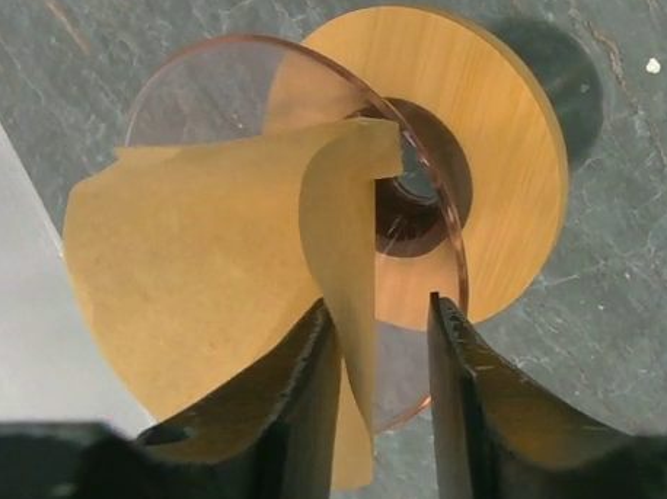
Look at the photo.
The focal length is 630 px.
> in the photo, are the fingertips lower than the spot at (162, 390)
no
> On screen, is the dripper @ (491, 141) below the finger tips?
no
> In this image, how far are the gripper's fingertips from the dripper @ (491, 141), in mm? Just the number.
80
